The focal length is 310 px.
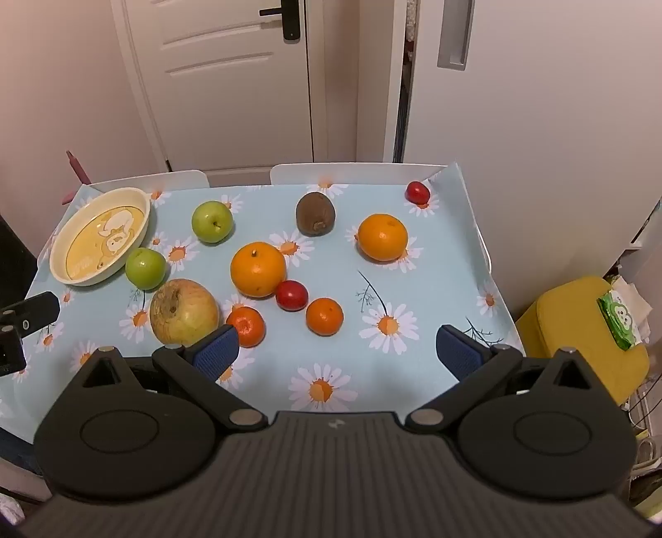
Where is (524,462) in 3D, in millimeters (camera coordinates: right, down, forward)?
(33, 36, 38)

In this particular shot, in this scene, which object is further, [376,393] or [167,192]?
[167,192]

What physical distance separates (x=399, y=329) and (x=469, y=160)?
359 mm

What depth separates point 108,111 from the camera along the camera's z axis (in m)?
0.904

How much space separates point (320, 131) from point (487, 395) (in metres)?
1.353

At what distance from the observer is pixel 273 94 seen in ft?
3.718

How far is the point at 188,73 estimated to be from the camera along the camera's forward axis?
3.346 ft

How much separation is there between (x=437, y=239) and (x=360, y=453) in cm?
36.7

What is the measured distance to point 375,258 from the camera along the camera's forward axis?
1.153 ft

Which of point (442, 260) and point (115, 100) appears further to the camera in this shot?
point (115, 100)

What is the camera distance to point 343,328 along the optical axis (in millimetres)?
310

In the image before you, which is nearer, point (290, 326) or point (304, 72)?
point (290, 326)

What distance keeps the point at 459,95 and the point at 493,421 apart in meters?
0.485

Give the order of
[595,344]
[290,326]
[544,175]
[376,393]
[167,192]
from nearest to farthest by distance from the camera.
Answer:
[376,393]
[290,326]
[167,192]
[544,175]
[595,344]

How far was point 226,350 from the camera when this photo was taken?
0.116m

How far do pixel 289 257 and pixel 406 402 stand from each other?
21.2cm

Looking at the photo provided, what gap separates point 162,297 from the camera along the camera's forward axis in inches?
10.29

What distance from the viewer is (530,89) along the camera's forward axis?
380 millimetres

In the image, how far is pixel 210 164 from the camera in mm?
1395

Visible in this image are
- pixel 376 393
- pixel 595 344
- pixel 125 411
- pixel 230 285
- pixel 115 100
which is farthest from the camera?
pixel 115 100

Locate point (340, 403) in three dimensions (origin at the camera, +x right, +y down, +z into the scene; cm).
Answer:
(0.4, 13.3, 25.8)

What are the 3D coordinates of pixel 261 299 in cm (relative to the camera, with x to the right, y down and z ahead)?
(-8.2, 4.6, 33.1)

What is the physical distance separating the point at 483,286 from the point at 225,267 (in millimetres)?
307
